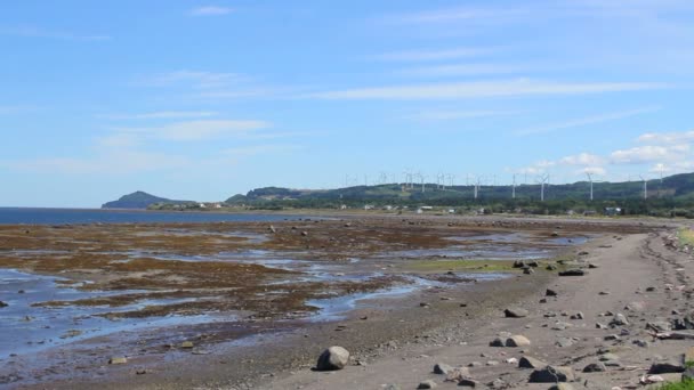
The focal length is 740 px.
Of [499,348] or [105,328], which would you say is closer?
[499,348]

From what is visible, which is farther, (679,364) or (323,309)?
(323,309)

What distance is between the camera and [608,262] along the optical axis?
1962 inches

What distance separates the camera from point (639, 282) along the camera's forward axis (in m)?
35.6

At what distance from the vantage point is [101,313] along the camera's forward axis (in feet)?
90.4

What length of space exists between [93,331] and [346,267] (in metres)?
28.2

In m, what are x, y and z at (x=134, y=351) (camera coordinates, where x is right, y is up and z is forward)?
(-5.86, -4.32, 20.27)

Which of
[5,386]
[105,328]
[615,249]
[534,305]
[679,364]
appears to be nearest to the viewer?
[679,364]

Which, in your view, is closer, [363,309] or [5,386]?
[5,386]

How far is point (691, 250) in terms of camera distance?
5906cm

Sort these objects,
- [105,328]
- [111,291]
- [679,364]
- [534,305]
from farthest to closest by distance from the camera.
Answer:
[111,291] → [534,305] → [105,328] → [679,364]

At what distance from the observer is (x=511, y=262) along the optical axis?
54.0 meters

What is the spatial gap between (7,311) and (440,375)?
19356mm

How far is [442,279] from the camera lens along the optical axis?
41500mm

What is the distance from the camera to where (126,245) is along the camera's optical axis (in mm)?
70750

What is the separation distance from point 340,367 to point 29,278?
28655 millimetres

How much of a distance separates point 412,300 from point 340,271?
50.2 feet

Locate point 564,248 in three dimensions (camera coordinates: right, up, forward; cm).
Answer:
(2226, -543, 7538)

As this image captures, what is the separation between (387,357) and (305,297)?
570 inches

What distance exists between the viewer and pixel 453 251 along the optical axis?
68.8m

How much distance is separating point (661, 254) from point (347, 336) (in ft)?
135

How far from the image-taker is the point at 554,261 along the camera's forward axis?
54250 millimetres

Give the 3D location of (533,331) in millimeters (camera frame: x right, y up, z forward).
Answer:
(5382, -3934, 21234)
